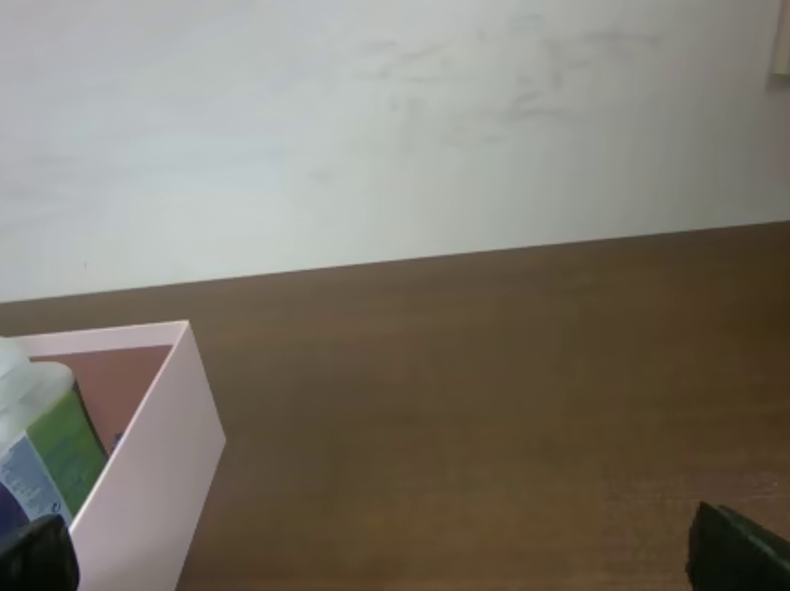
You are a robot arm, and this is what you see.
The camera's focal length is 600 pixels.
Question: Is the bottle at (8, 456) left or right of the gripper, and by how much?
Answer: 154 mm to the left.

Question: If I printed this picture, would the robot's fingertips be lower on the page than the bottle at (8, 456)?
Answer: Yes.

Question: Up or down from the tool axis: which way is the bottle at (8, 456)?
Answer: Down.

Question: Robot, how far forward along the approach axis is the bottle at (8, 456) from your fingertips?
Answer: Roughly 138 mm.

